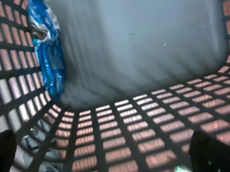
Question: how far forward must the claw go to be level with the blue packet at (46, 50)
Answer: Projected onto the approach axis, the distance from the fingertips to the blue packet at (46, 50) comes to 19.9 cm.

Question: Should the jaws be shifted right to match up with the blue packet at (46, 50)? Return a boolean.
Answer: false

